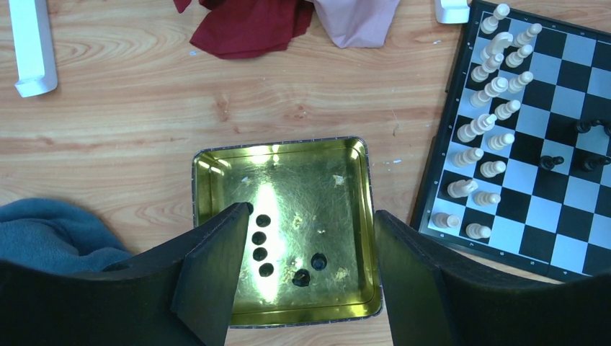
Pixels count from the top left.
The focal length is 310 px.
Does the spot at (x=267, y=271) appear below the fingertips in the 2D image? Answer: Yes.
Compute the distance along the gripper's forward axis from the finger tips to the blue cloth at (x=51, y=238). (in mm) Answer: About 58 mm.
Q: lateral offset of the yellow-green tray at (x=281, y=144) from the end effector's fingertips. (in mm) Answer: Left 31 mm.
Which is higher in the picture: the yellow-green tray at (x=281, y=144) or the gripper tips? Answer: The yellow-green tray at (x=281, y=144).
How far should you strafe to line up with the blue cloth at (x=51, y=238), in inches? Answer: Left 10 in.
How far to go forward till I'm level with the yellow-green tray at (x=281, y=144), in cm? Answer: About 14 cm.
